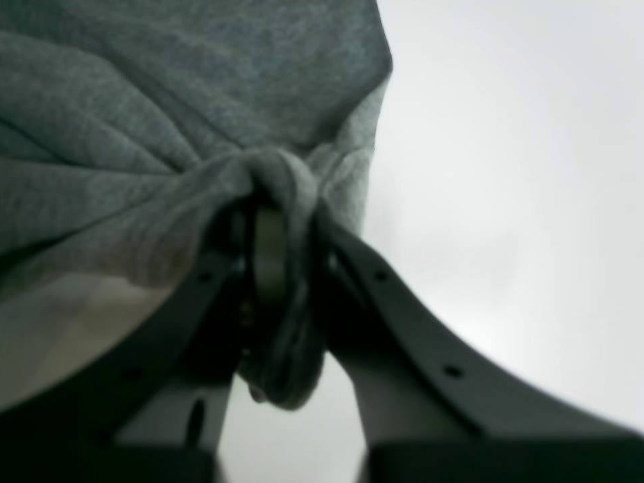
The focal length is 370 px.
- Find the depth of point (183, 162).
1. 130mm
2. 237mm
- 1.
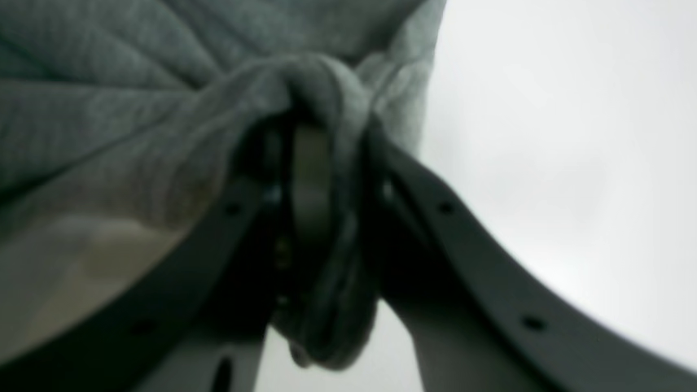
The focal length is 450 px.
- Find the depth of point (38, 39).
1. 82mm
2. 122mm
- 2.
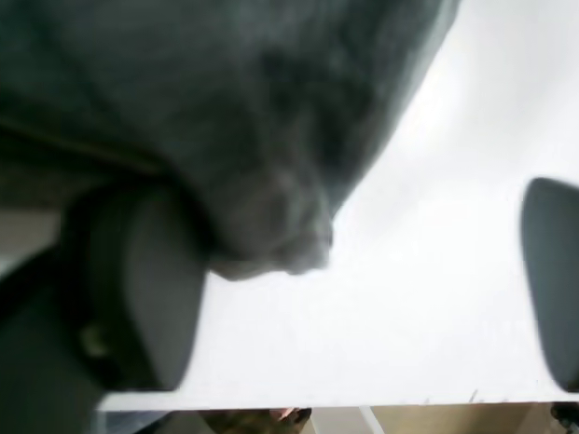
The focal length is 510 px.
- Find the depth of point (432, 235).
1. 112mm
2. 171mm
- 2.
